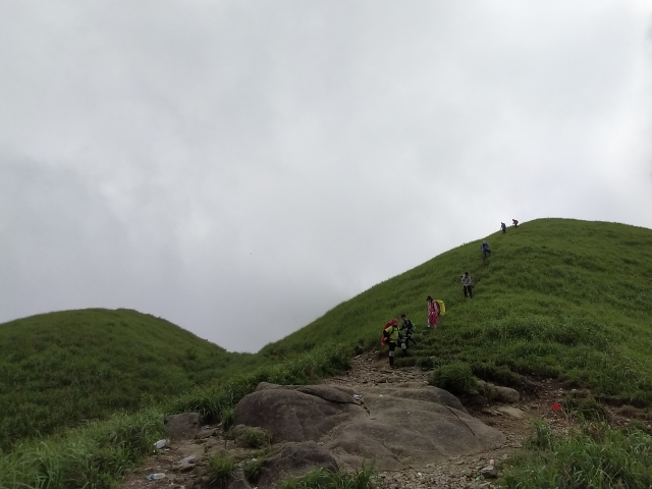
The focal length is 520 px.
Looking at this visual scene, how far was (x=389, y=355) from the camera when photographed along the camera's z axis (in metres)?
22.1

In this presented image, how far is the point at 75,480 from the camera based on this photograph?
10.3m

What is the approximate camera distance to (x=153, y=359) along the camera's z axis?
46.1 meters

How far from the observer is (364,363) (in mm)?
23057

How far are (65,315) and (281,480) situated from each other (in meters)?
49.7

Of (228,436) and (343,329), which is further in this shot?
(343,329)

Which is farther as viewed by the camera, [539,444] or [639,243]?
[639,243]

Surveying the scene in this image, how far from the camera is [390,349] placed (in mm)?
22189

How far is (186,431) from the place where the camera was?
47.0 feet

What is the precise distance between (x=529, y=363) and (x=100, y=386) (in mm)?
31246

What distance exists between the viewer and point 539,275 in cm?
3236

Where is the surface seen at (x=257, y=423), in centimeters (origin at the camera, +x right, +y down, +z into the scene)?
(-170, 463, 1371)

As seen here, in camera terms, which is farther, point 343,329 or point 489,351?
point 343,329

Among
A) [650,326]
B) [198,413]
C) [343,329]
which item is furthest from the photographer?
[343,329]

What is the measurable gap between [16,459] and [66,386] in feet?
99.9

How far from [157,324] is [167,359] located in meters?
14.7

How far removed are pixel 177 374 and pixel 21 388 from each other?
33.3 ft

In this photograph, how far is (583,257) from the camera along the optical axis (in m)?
37.2

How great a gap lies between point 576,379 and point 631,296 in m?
15.9

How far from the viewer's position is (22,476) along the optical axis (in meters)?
9.99

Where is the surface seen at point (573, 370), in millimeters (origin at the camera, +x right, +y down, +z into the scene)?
(9411, 4819, 18515)

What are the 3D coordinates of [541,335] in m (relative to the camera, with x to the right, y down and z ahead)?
(9.54, 4.06, 21.70)

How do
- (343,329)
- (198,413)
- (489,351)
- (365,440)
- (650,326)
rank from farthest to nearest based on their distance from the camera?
(343,329) > (650,326) > (489,351) > (198,413) > (365,440)
